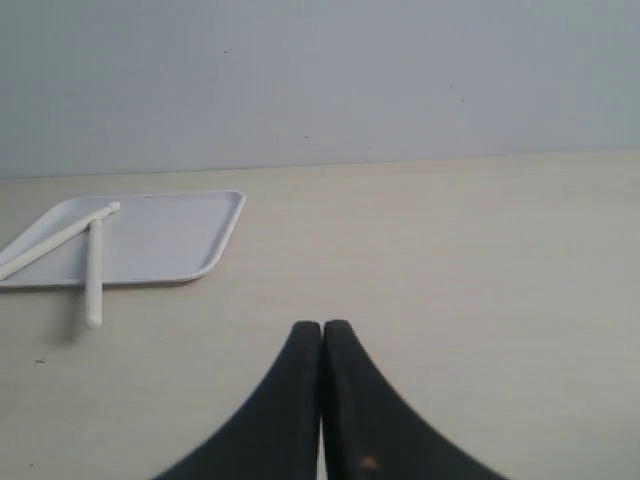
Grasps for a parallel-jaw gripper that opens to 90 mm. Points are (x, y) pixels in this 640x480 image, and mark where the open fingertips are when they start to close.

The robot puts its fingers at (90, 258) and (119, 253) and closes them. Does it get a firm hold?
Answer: No

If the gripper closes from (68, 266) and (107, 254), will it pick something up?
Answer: No

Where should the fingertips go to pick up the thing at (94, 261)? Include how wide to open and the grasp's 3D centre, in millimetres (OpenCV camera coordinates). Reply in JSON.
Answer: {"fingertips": [[76, 295], [114, 283]], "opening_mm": 35, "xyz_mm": [-220, 68, 492]}

